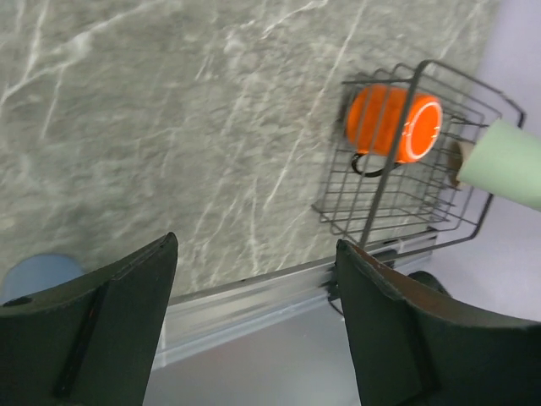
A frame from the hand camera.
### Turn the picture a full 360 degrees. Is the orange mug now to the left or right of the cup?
Left

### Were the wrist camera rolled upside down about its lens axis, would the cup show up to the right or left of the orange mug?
Left

